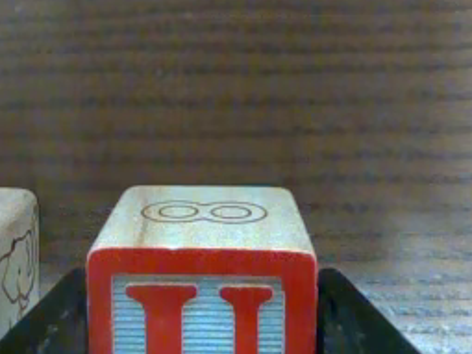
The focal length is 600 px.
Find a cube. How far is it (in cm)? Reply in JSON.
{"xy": [202, 258], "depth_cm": 7.8}
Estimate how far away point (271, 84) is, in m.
0.105
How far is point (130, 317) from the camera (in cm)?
7.9
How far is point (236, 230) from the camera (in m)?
0.085
